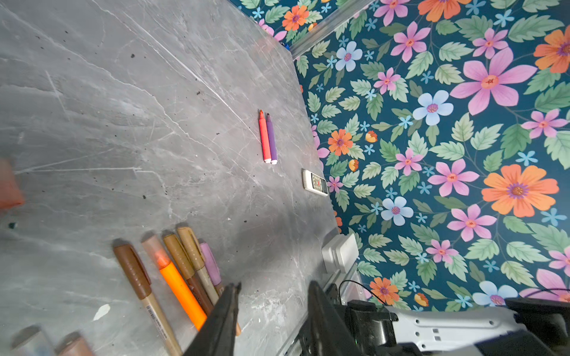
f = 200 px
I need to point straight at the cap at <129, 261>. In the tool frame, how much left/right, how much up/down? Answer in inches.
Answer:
6.0 in left; 3.0 in down
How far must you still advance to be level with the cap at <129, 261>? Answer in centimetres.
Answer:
About 8.6 cm
